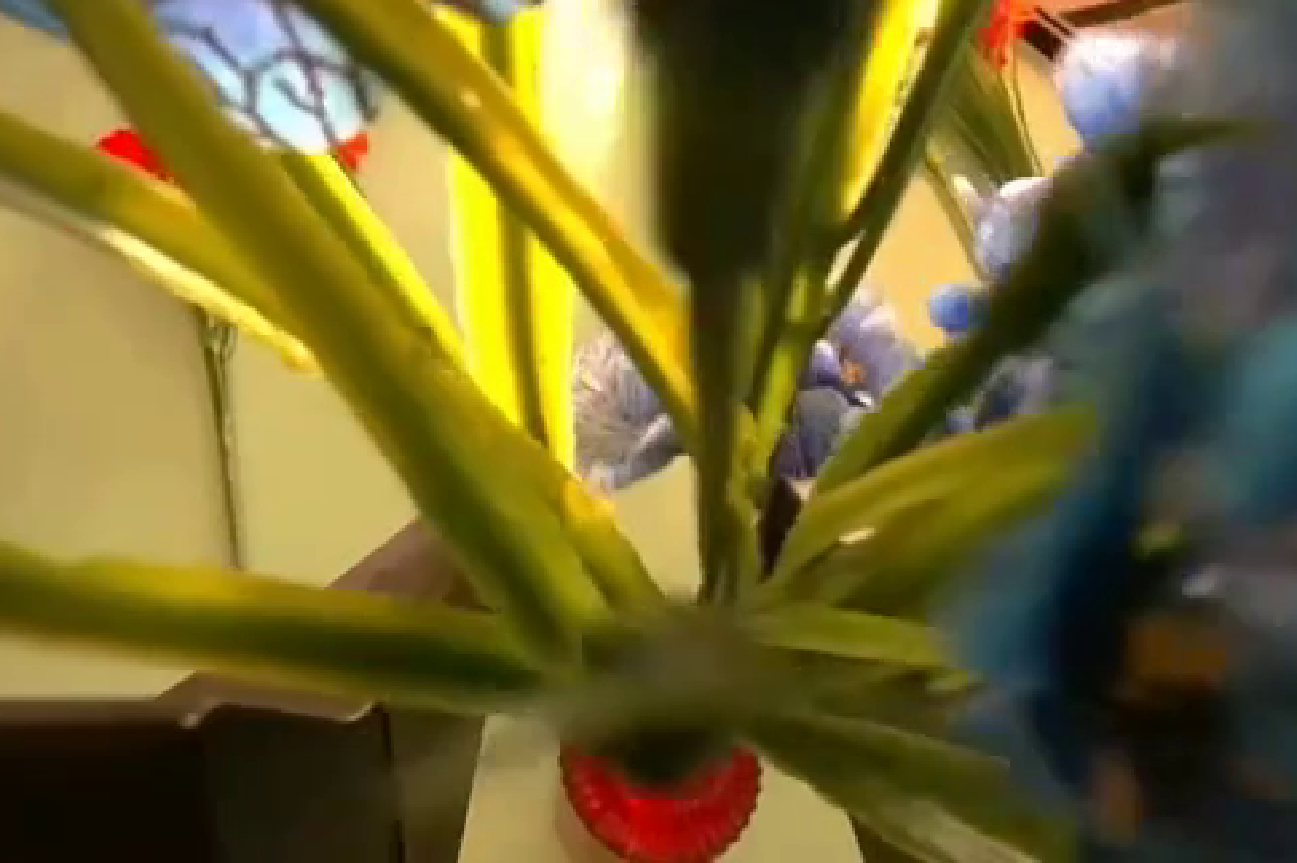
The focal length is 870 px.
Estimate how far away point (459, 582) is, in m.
0.077
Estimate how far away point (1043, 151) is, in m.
0.545
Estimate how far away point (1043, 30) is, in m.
0.609
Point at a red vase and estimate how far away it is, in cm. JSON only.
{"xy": [679, 824], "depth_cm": 23.3}
